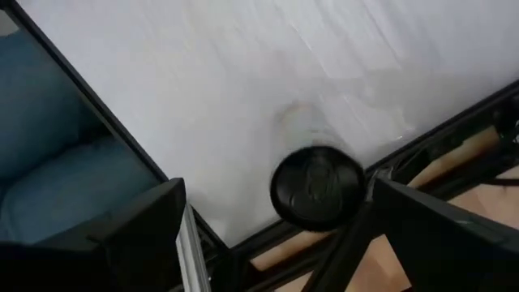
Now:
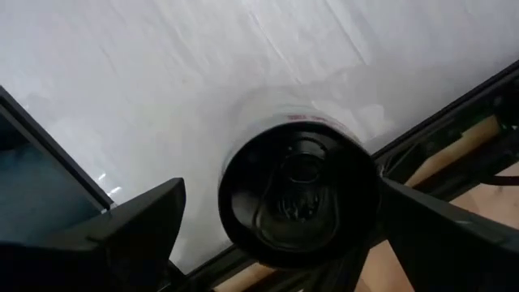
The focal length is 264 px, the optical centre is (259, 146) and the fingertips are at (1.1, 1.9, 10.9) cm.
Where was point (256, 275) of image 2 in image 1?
[285, 252]
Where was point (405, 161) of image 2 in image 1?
[413, 163]
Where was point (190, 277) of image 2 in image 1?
[233, 251]
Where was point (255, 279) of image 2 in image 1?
[284, 256]
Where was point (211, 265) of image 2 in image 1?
[250, 242]
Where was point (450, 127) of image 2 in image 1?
[452, 136]
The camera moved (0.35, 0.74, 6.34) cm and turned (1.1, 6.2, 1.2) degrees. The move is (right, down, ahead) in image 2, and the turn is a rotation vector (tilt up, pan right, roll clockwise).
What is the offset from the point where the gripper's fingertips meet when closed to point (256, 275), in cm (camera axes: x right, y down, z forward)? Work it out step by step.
In image 1: (285, 252)
Lens distortion: small
Corrected for the turn = (285, 252) rotated by (-1.1, -6.2, -1.2) degrees = (259, 257)
Disparity in y = 257 - 275 = -18 px
Pixels from centre = 257 - 146 = 111 px
Depth = (focal length * move down - pixels from centre * move ahead) / disparity = (264 * 0.74 - 111 * 6.34) / (-18) = (195.36 - 703.74) / (-18) = -508.38 / (-18) = 28.2 cm
Right of the camera = (x - centre x) * depth / focal length = (256 - 259) * 28.2 / 264 = -0.3 cm
Down from the camera = (y - centre y) * depth / focal length = (275 - 146) * 28.2 / 264 = 13.8 cm
From the fingertips = (right, down, depth) - fingertips = (-0.3, 13.8, 28.2) - (1.1, 1.9, 10.9) = (-1.4, 11.9, 17.3) cm
Would the fingertips close on that exact spot? no
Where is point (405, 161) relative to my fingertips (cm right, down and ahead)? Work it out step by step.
In image 1: (413, 163)
Lens distortion: small
Corrected for the turn = (413, 163) rotated by (-1.1, -6.2, -1.2) degrees = (377, 164)
Disparity in x = 377 - 405 = -28 px
Pixels from centre = 377 - 259 = 118 px
Depth = (focal length * move right - pixels from centre * move ahead) / disparity = (264 * 0.35 - 118 * 6.34) / (-28) = (92.4 - 748.12) / (-28) = -655.72 / (-28) = 23.4 cm
Right of the camera = (x - centre x) * depth / focal length = (405 - 259) * 23.4 / 264 = 12.9 cm
Down from the camera = (y - centre y) * depth / focal length = (161 - 146) * 23.4 / 264 = 1.3 cm
From the fingertips = (right, down, depth) - fingertips = (12.9, 1.3, 23.4) - (1.1, 1.9, 10.9) = (11.8, -0.6, 12.5) cm
Would the fingertips close on that exact spot? no
